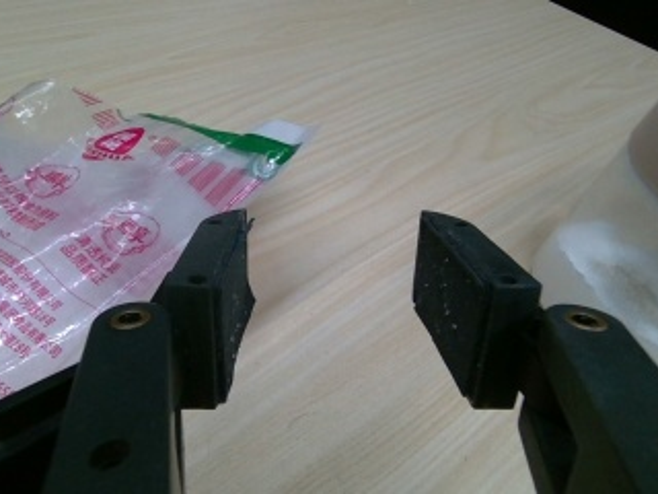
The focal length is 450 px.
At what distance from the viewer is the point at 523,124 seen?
1.049 ft

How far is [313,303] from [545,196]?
164 millimetres

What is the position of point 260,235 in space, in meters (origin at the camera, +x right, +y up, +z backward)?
(-0.034, 0.005, -0.216)

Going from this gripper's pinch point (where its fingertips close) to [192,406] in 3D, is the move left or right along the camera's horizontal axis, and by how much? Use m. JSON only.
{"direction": "left", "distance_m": 0.029}

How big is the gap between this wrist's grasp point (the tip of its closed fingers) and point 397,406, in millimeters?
88

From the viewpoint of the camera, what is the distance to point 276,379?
0.171 meters

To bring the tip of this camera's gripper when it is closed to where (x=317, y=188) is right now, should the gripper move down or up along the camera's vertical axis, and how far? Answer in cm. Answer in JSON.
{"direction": "up", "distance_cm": 3.4}

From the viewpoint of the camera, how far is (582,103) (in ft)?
1.163

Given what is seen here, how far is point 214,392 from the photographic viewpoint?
0.269 ft

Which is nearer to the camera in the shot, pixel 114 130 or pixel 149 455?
pixel 149 455

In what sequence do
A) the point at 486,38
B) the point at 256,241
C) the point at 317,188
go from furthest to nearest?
the point at 486,38 > the point at 317,188 > the point at 256,241

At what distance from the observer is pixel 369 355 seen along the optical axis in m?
0.185

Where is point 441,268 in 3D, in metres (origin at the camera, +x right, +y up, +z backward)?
(0.024, -0.005, -0.099)

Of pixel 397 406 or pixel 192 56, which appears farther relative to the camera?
pixel 192 56

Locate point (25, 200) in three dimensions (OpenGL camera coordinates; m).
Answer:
(-0.112, 0.017, -0.157)

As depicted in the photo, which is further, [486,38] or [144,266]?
[486,38]

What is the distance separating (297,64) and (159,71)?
97 millimetres

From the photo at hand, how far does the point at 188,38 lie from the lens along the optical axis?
32.9 centimetres

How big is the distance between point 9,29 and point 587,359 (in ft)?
1.280

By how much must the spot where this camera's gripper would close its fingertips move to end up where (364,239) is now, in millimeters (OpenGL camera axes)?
(14, 6, -113)

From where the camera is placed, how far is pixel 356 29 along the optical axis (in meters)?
0.379

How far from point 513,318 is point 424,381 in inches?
4.31

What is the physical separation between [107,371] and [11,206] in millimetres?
129

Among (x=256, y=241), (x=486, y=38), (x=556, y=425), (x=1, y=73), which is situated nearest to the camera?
(x=556, y=425)

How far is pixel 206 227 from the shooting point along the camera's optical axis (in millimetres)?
101

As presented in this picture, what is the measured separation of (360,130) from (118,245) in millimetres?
178

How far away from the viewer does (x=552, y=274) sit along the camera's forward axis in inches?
7.89
